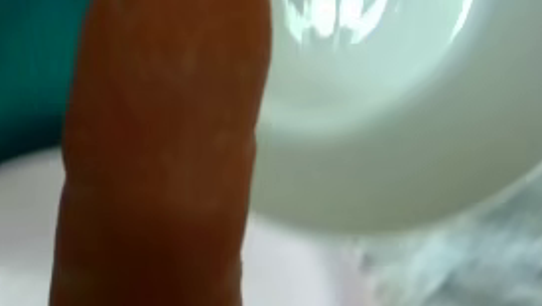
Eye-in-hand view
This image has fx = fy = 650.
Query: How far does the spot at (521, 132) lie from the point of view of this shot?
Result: 7.3 in.
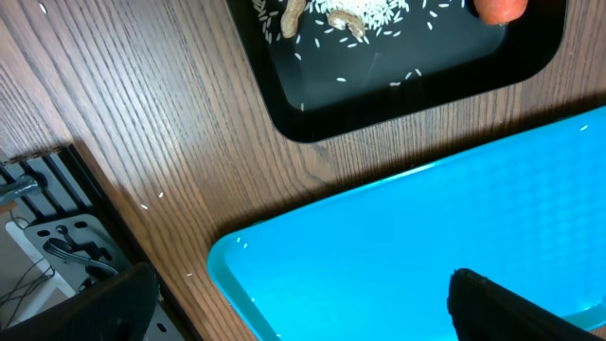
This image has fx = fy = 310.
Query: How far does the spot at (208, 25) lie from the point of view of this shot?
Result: 8.5 in.
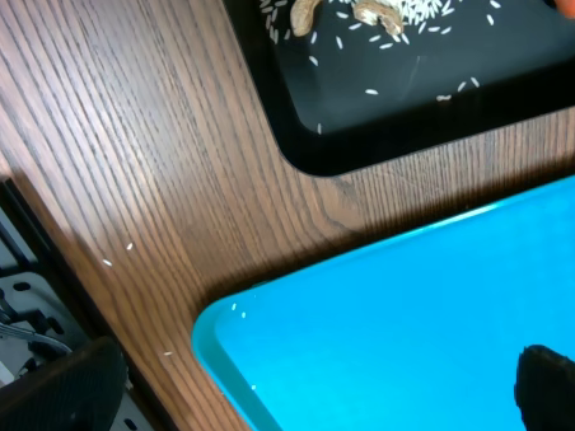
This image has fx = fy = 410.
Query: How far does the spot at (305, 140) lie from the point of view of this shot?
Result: 9.4 in.
